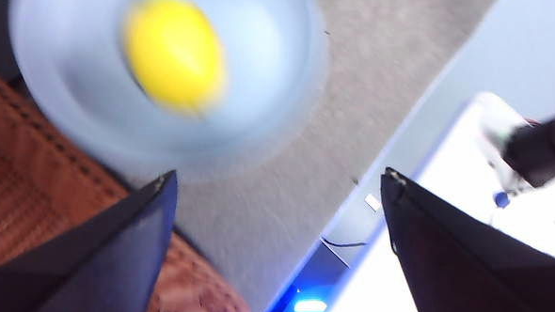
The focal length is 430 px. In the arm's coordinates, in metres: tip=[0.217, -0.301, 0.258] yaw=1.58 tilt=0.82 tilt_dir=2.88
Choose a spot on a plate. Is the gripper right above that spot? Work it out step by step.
Plate: at (256, 51)
Where the gripper would land: (200, 251)
Offset right in the image ≈ 0.023 m
Offset up in the image ≈ 0.135 m
Image right, in the arm's axes = (cos(yaw), sin(yaw)) = (cos(1.58), sin(1.58)) = (-0.009, 1.000)
Image up, in the arm's axes = (-sin(yaw), cos(yaw)) = (-1.000, -0.009)
Move = offset right · image right + offset up · image up = 0.023 · (-0.009, 1.000) + 0.135 · (-1.000, -0.009) = (-0.135, 0.022) m
Target = tip + move = (0.217, -0.301) + (-0.135, 0.022) = (0.082, -0.279) m
Length of the move = √((-0.135)² + 0.022²) = 0.137 m
Lined up (within 0.02 m)? 0.137 ≥ 0.02, so no
